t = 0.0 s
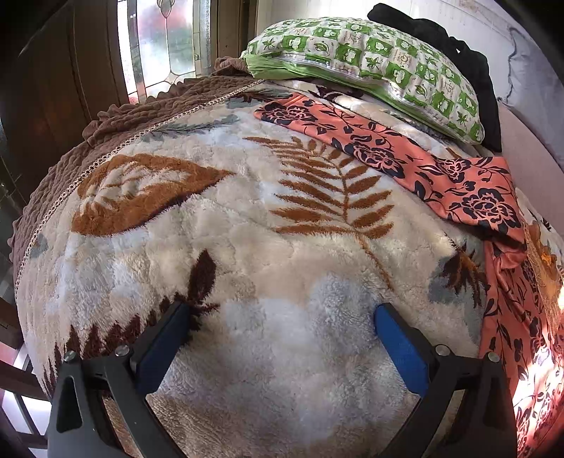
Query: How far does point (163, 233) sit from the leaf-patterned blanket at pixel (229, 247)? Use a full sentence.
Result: Going straight from the leaf-patterned blanket at pixel (229, 247) to point (163, 233) covers 4.8 cm.
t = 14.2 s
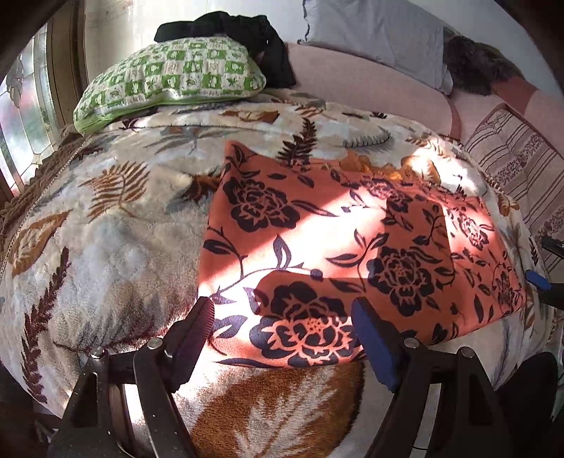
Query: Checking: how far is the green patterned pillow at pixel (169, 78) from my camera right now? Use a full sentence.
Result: In this image, the depth of the green patterned pillow at pixel (169, 78) is roughly 32.8 cm.
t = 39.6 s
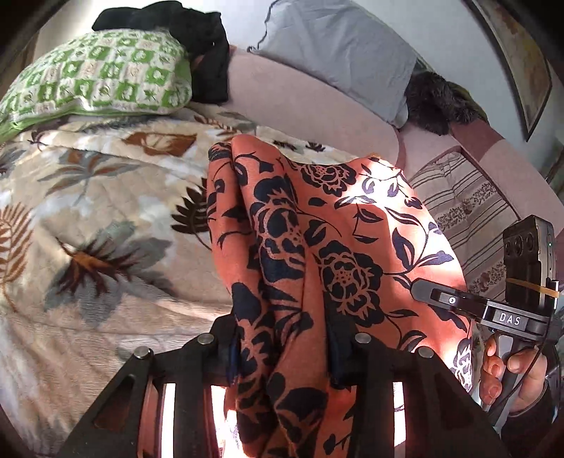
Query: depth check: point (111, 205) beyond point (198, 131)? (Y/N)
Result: N
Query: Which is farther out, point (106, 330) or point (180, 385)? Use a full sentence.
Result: Given point (106, 330) and point (180, 385), the farther one from the lens is point (106, 330).
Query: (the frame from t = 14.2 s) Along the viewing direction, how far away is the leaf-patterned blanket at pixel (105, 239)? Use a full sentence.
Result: The depth at the leaf-patterned blanket at pixel (105, 239) is 17.3 cm.
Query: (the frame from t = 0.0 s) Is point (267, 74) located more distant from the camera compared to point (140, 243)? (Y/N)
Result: Y
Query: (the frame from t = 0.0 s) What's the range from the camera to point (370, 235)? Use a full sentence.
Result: The z-distance from the camera to point (370, 235) is 14.9 cm.
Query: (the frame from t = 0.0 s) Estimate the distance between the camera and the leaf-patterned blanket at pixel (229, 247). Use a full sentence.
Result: From the lens, the leaf-patterned blanket at pixel (229, 247) is about 12.9 cm away.
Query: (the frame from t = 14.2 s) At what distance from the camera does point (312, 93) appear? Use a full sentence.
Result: The range from the camera to point (312, 93) is 51.3 cm.
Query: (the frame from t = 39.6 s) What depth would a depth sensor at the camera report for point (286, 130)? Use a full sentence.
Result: Point (286, 130) lies at roughly 52.0 cm from the camera.
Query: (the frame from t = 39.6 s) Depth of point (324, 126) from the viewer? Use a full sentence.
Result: Point (324, 126) sits 54.1 cm from the camera.
